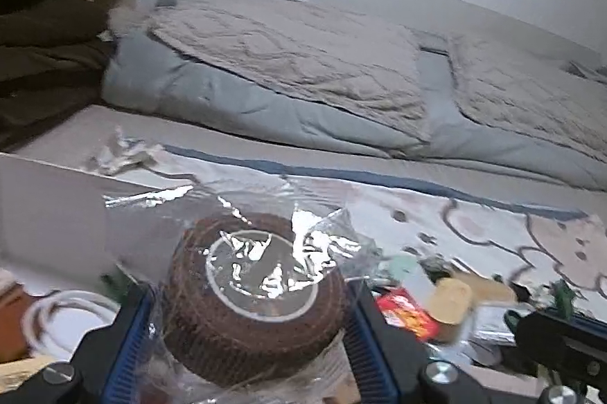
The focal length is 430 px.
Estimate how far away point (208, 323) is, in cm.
8.9
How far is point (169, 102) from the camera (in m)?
0.903
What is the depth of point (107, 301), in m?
0.363
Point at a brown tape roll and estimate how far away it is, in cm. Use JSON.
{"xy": [235, 335], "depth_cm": 8.8}
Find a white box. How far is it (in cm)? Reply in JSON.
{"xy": [28, 216], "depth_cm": 36.5}
